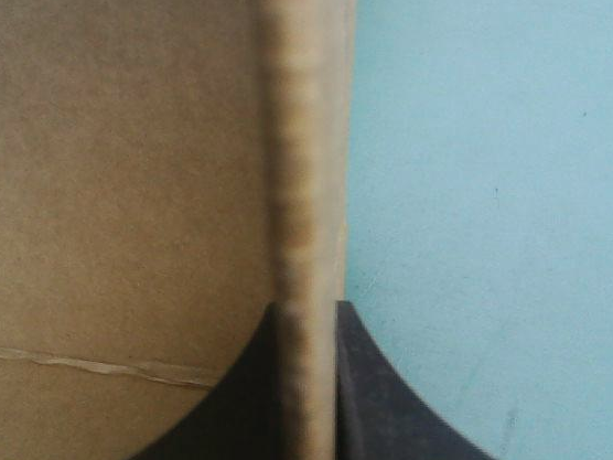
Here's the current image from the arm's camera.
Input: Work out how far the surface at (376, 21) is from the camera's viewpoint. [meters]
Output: about 0.429 m
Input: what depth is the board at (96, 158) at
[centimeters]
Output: about 18.6 cm
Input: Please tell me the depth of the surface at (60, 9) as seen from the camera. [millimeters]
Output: about 172 mm
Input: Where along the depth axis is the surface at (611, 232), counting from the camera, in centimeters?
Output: about 37.5 cm
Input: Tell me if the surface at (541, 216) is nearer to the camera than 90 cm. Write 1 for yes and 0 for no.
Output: 1
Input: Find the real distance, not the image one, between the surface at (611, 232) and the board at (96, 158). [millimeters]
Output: about 338 mm
